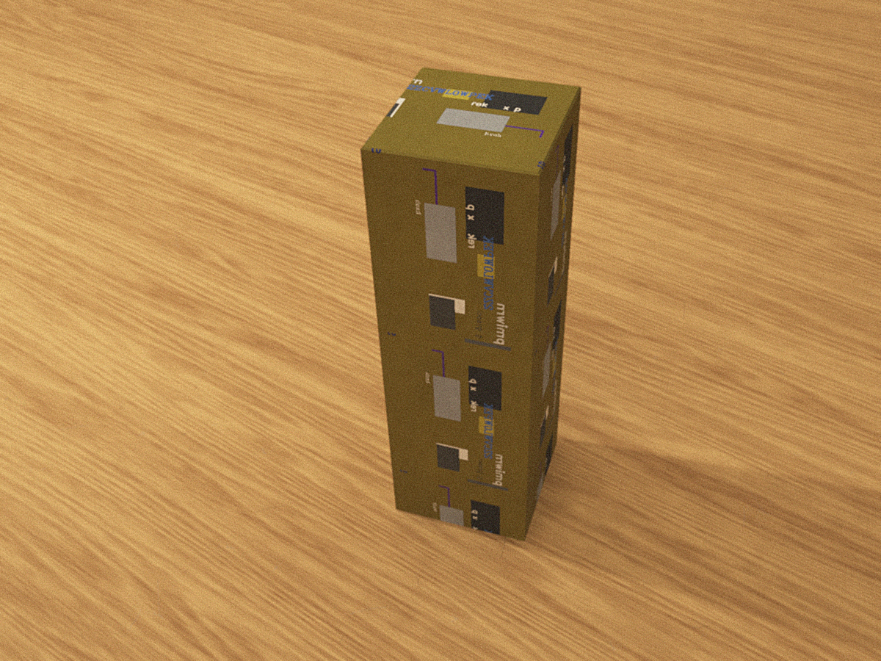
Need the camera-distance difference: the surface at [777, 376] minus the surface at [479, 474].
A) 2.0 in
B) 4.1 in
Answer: B
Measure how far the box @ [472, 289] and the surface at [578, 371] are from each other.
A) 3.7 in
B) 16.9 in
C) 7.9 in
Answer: C
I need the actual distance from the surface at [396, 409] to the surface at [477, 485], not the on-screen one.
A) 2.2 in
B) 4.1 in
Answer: A
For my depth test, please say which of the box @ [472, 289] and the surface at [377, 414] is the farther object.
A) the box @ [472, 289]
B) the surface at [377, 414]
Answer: B
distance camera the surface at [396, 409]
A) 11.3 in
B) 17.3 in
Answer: B
